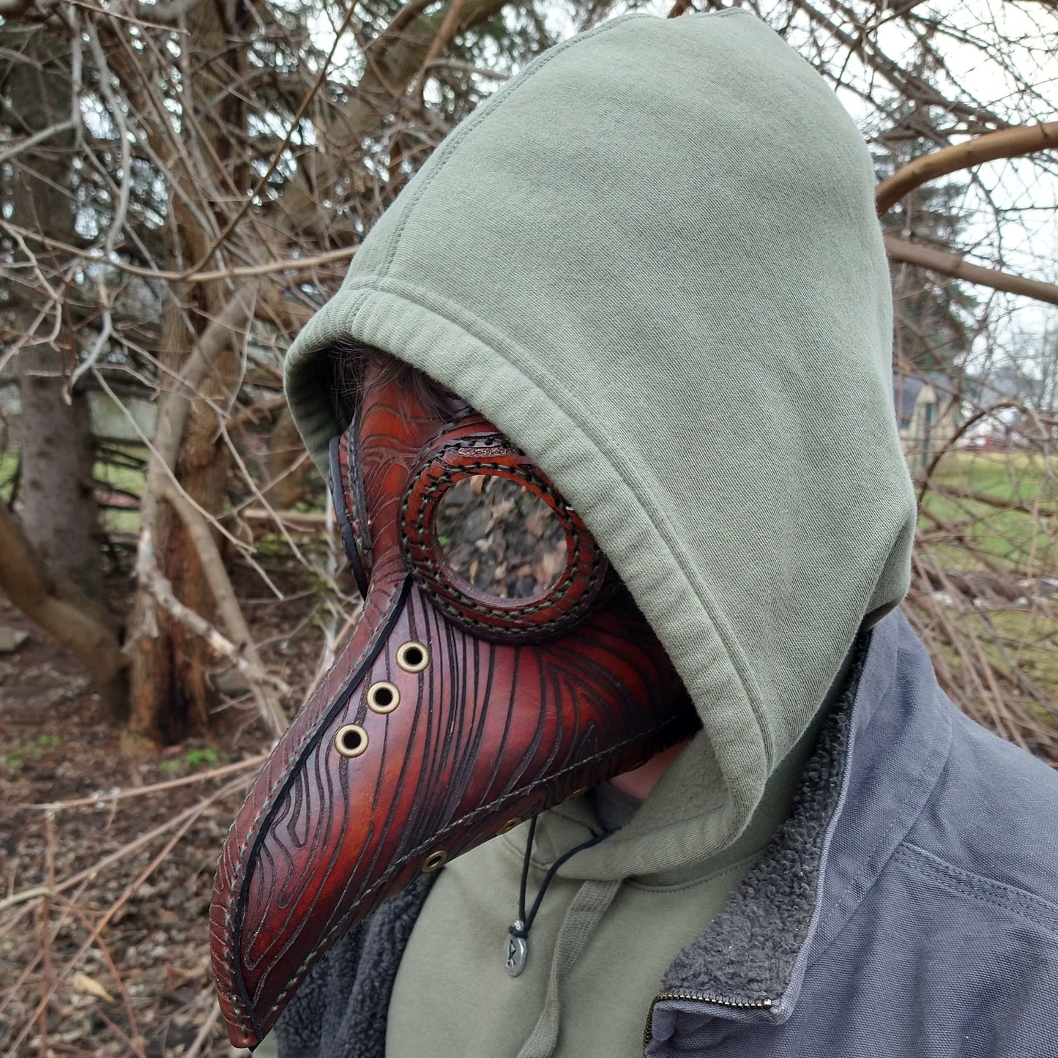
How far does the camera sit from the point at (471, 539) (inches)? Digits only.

18.6

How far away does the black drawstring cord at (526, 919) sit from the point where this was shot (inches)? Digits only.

21.6

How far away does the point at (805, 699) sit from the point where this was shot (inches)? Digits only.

18.2

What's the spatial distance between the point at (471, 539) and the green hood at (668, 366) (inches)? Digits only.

4.0

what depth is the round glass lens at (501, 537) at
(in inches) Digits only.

18.5

